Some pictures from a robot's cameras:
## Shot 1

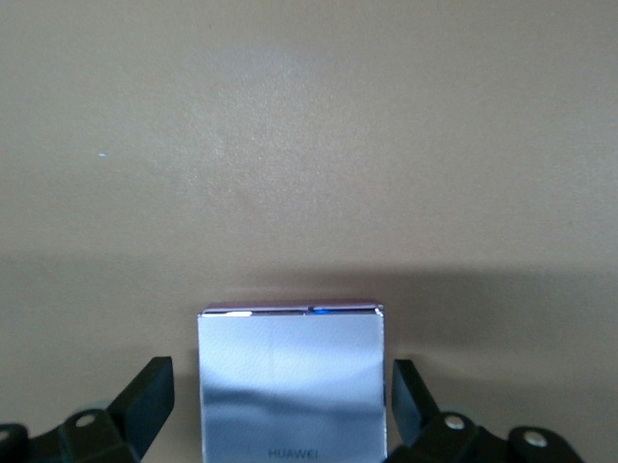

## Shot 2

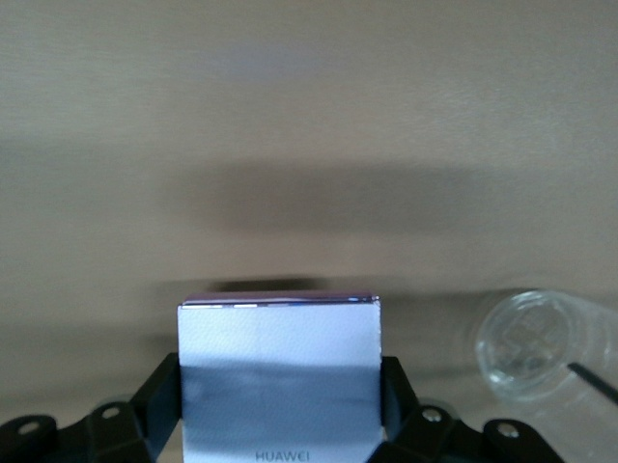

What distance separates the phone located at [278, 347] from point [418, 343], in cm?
8.1
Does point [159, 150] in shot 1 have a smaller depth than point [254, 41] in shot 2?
No
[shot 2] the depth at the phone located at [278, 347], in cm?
14.2
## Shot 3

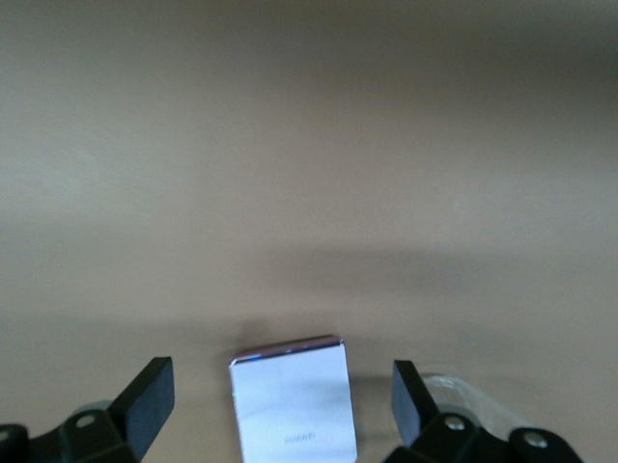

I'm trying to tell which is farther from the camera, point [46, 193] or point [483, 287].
point [483, 287]
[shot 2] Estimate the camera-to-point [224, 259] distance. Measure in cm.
16.4
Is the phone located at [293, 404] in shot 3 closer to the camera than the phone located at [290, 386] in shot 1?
No
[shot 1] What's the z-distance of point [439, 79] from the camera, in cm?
16.2
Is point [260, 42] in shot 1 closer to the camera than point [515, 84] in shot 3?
Yes
